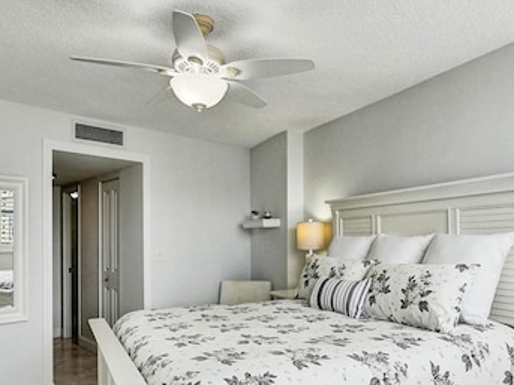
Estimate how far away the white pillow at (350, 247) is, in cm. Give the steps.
Endpoints: (328, 247), (370, 247)
Actual size: about 33.7 cm
Apparent size = 370 - 328 = 42 px
Focal length: about 410 px
Distance from the camera = focal length * actual size / apparent size = 410 * 33.7 / 42 = 329.0 cm
